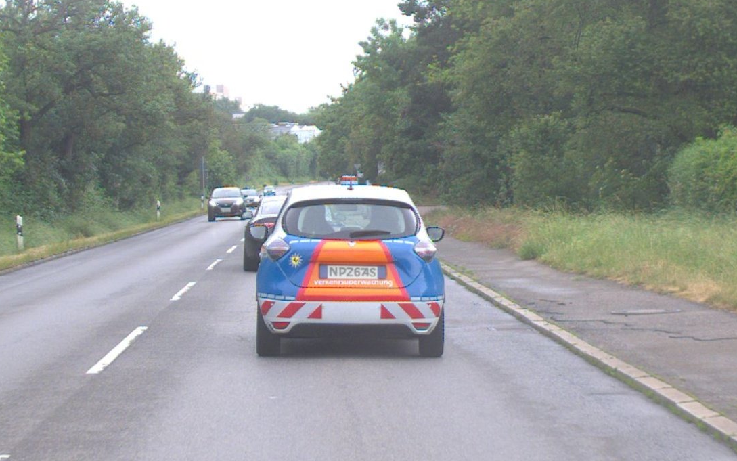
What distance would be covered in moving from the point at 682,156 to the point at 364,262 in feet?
126

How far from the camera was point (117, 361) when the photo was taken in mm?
20052

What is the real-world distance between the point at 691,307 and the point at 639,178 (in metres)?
31.8

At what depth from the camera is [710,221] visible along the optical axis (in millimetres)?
43643

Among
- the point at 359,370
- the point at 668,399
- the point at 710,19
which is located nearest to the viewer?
the point at 668,399

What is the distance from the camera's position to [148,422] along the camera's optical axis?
15021 mm

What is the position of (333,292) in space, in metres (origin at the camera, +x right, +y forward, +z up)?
(-0.30, 19.78, -0.53)

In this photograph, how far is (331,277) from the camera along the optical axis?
1990cm

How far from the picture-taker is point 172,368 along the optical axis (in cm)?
1917

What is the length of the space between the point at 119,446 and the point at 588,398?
14.9 feet

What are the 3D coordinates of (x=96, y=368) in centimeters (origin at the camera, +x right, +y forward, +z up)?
(-229, 1949, -115)

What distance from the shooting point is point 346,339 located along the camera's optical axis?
65.1 ft

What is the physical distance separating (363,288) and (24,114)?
5249 cm

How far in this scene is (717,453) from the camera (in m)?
13.3

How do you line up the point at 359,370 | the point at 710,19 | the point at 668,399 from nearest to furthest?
the point at 668,399
the point at 359,370
the point at 710,19

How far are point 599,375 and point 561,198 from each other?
121 ft

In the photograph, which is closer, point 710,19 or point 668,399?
point 668,399

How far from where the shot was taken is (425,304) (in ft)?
64.9

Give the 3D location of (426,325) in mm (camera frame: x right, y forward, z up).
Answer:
(489, 19791, -805)

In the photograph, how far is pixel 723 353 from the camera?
20.0 meters

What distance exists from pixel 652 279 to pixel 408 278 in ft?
43.6

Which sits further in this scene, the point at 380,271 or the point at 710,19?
the point at 710,19
